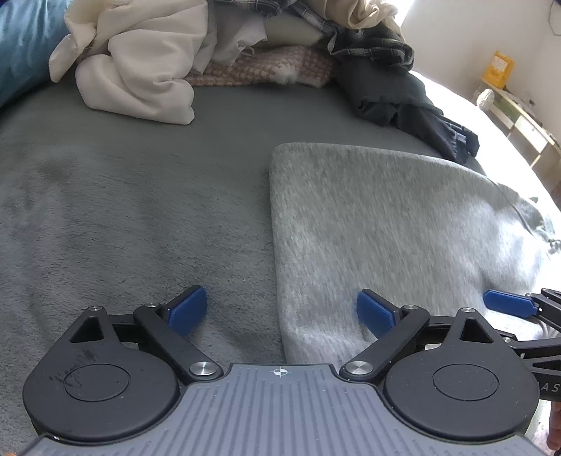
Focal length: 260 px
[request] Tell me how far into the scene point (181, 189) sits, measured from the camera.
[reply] 19.0 centimeters
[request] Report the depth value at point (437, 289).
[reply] 17.2 centimeters
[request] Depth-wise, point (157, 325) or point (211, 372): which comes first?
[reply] point (211, 372)
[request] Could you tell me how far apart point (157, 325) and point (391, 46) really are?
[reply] 43.0 centimeters
